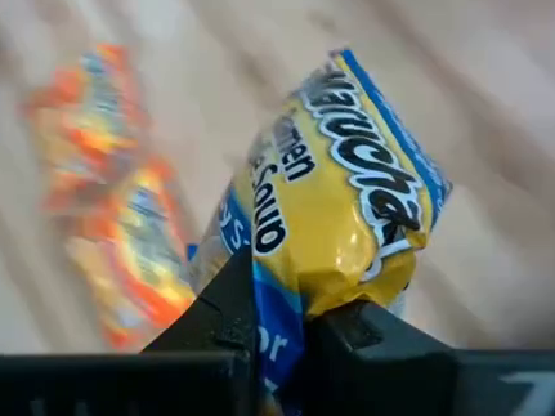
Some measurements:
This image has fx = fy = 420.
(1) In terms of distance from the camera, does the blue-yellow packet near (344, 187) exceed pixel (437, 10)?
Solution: no
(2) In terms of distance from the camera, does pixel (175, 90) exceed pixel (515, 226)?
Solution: yes
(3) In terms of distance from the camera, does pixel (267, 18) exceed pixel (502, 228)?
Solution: yes
